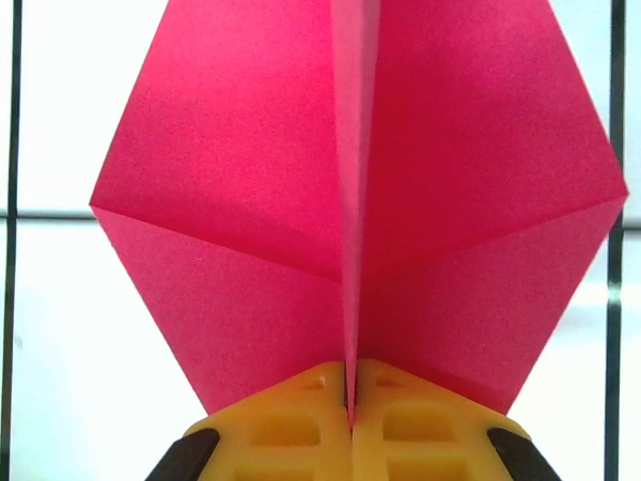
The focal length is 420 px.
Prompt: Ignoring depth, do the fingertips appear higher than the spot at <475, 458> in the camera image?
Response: yes

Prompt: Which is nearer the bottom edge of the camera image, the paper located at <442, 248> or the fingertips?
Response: the fingertips

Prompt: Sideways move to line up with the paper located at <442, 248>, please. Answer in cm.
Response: right 1.8 centimetres

